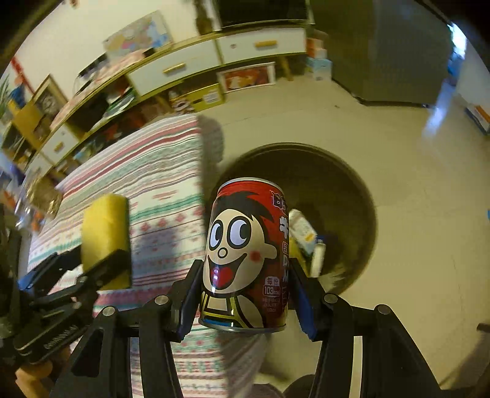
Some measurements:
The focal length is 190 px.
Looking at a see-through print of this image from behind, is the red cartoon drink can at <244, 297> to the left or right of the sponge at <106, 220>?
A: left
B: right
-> A
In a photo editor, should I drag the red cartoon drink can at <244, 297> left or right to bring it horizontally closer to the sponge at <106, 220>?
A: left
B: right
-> A
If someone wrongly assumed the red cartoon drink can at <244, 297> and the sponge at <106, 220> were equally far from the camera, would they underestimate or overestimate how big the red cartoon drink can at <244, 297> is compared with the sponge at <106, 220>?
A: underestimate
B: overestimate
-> B
